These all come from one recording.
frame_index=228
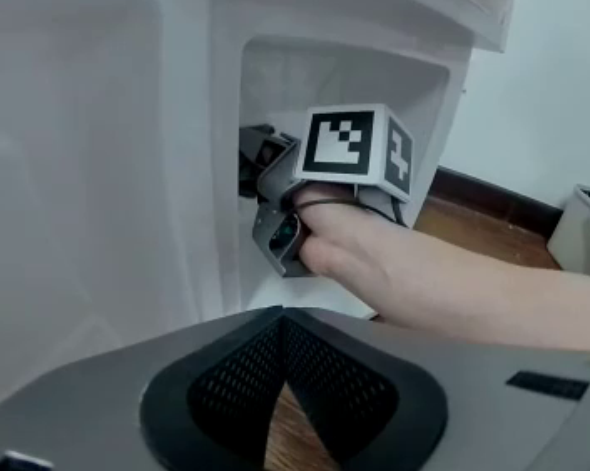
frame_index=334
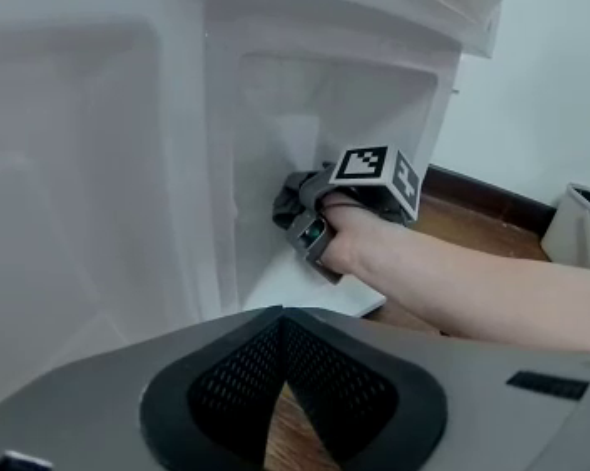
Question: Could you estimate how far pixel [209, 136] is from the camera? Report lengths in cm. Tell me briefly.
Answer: Close to 14.1 centimeters.

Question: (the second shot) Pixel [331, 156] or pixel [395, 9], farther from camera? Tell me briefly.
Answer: The farther one is pixel [331, 156].

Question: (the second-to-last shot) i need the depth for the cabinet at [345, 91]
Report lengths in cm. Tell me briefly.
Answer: Depth: 34.4 centimeters.

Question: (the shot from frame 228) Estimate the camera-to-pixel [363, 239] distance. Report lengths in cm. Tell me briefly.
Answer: Depth: 19.6 centimeters.

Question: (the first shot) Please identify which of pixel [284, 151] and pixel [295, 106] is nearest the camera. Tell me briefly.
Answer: I'd say pixel [284, 151].

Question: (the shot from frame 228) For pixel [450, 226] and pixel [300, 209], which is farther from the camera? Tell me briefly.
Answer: That's pixel [450, 226].

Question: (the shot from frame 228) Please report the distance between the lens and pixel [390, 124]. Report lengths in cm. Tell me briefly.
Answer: Somewhere near 16.4 centimeters.

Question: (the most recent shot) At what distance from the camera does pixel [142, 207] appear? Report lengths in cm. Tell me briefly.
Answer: 12.1 centimeters or so.

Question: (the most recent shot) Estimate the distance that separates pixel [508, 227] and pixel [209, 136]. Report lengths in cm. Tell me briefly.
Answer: I get 90.2 centimeters.

